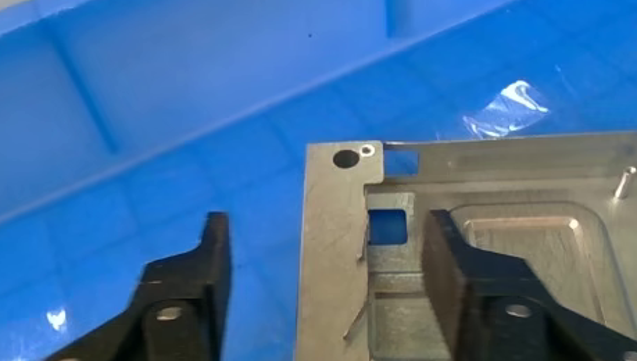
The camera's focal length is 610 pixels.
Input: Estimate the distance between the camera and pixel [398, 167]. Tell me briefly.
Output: Approximately 295 mm.
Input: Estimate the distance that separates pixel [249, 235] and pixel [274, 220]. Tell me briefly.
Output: 15 mm or so.
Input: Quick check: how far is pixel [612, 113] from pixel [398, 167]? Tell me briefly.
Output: ~115 mm
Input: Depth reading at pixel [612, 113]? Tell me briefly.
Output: Roughly 315 mm.
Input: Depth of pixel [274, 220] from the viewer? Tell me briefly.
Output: About 295 mm.
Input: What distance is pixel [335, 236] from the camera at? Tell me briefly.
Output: Around 254 mm.
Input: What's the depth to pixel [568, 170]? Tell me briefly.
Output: 273 mm, roughly.
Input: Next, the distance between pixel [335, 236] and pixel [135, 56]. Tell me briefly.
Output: approx 136 mm
